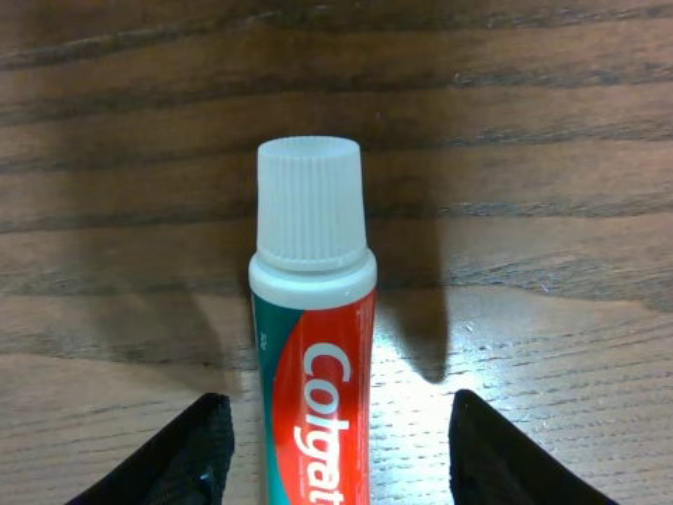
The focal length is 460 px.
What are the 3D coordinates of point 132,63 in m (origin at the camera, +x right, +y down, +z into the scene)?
(-0.035, -0.033, 0.078)

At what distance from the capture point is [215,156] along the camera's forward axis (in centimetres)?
8.4

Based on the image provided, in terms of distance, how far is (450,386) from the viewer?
105mm

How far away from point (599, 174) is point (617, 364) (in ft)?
0.15

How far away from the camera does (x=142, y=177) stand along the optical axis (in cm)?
8.5

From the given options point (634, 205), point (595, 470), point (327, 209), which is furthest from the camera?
point (595, 470)

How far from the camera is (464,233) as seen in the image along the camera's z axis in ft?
0.30

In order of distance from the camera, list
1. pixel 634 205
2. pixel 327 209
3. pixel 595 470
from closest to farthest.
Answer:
pixel 327 209 < pixel 634 205 < pixel 595 470

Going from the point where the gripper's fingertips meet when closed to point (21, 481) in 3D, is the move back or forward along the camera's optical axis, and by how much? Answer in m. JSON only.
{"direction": "forward", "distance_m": 0.017}

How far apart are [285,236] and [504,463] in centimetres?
4.6

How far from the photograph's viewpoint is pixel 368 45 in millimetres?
78

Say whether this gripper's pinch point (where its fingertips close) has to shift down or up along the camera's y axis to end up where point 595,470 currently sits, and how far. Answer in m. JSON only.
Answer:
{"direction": "down", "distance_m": 0.022}

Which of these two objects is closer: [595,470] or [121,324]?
[121,324]

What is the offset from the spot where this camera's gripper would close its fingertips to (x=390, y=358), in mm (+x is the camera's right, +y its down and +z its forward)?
(14, -10, 6)

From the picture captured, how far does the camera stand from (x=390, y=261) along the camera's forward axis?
0.305ft

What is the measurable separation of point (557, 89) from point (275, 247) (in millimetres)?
58

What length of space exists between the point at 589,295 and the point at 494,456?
47 mm

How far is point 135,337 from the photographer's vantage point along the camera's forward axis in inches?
3.85

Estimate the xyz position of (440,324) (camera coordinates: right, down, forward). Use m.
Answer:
(0.023, 0.016, 0.099)

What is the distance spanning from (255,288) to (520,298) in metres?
0.06

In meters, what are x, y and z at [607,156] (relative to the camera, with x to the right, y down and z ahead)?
(0.051, -0.018, 0.086)

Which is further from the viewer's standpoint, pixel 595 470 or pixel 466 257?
pixel 595 470

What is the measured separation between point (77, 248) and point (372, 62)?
0.221ft

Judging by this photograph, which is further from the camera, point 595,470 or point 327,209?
point 595,470

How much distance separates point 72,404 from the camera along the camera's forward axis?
10.4cm

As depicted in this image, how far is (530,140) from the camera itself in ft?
0.28

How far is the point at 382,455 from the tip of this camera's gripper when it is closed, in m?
0.03
